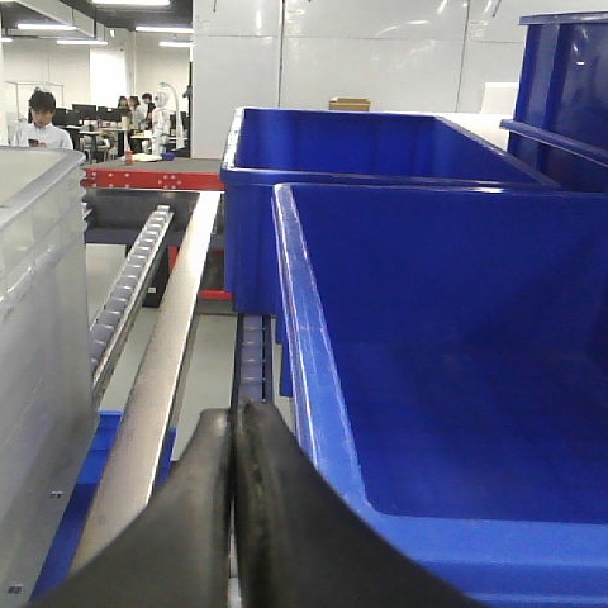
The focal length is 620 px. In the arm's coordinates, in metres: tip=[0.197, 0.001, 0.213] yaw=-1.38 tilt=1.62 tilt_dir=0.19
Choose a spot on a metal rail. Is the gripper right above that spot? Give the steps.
Metal rail: pixel (127, 484)
Where the gripper would land: below the picture
Gap right in the picture: about -0.051 m
Gap up in the picture: about 0.228 m
Picture right, in the arm's axes = (cos(yaw), sin(yaw)) = (cos(-1.38), sin(-1.38)) = (0.190, -0.982)
Picture up, in the arm's axes = (-sin(yaw), cos(yaw)) = (0.982, 0.190)
Move = gap right * picture right + gap up * picture up = -0.051 * (0.190, -0.982) + 0.228 * (0.982, 0.190) = (0.214, 0.093) m
New position = tip + move = (0.197, 0.001) + (0.214, 0.093) = (0.411, 0.094) m
Length of the move = sqrt(0.214^2 + 0.093^2) = 0.233 m
Lined up (within 0.02 m)? 0.233 >= 0.02, so no
